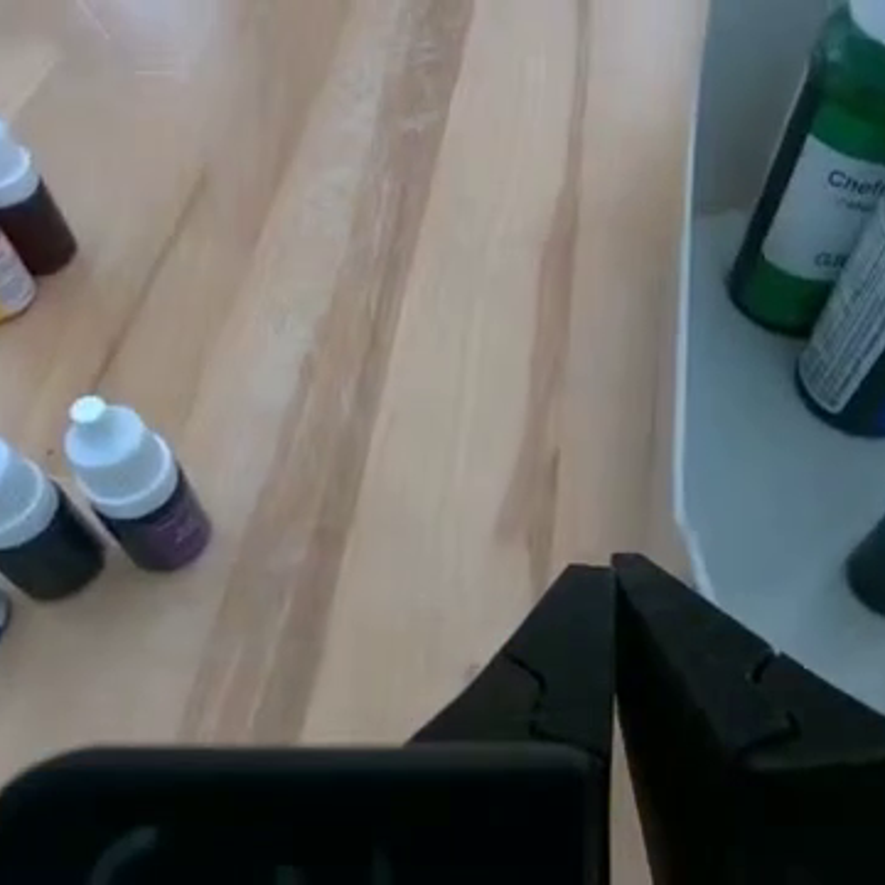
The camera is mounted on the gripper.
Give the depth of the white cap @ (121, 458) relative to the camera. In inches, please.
5.8

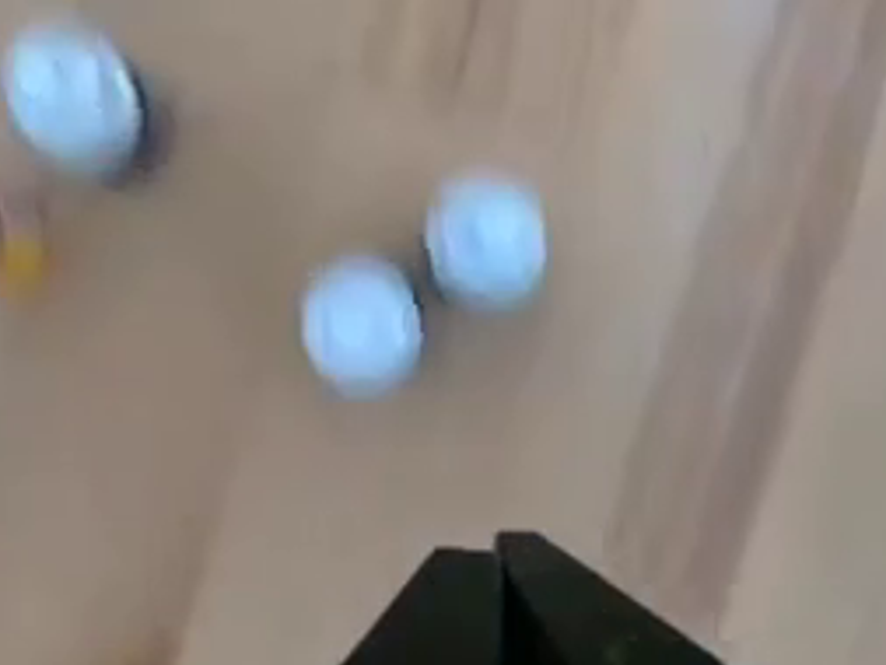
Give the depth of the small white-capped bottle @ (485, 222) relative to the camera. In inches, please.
6.2

